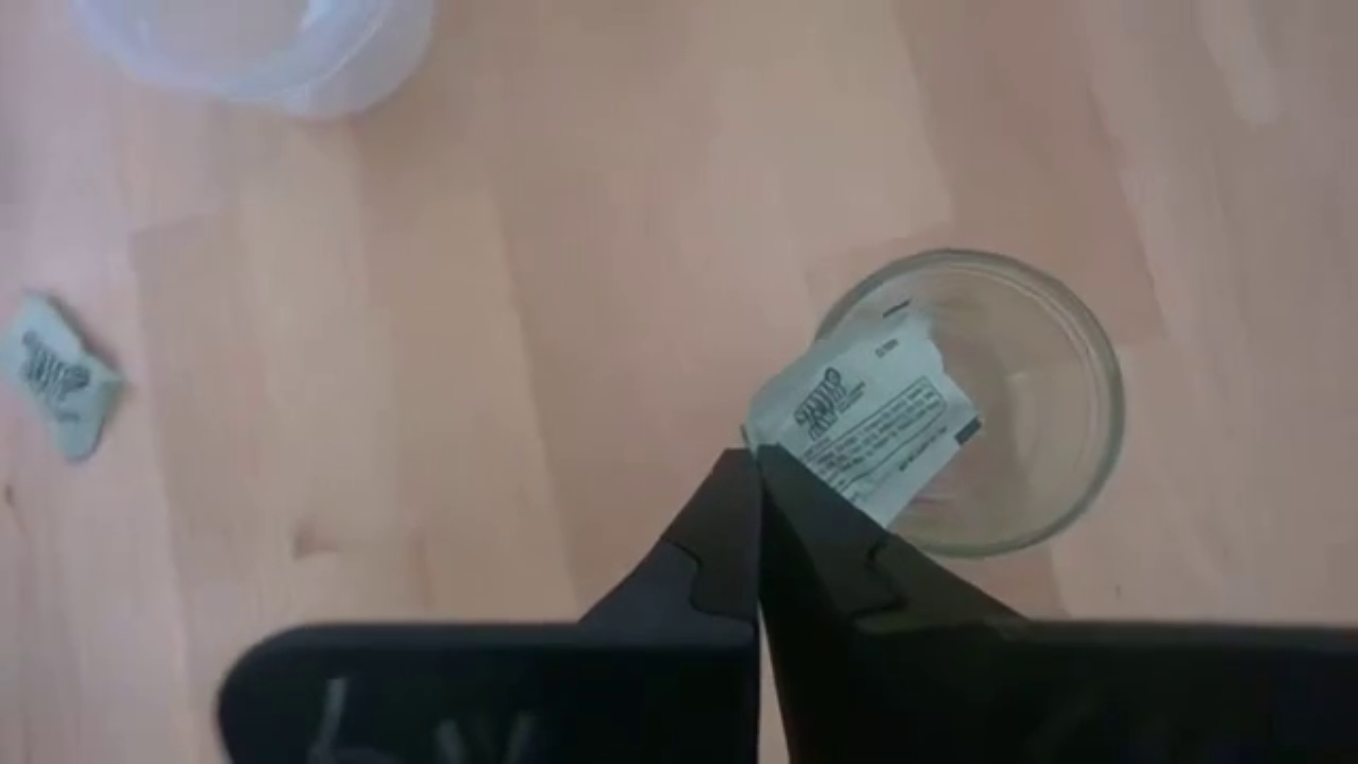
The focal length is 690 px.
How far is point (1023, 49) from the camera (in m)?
0.208
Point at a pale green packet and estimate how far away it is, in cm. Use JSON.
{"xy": [64, 378], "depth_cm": 24.9}
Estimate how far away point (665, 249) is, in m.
0.221
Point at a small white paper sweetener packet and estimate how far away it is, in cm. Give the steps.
Location: (864, 410)
Edges: (810, 351), (936, 472)
Size in the image = √((936 − 810)² + (472 − 351)²) = 175 px
Actual size ≈ 3.2 cm
Depth = focal length × actual size / size in the image = 690 × 3.2 / 175 = 12.6 cm
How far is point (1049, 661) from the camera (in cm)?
3.4
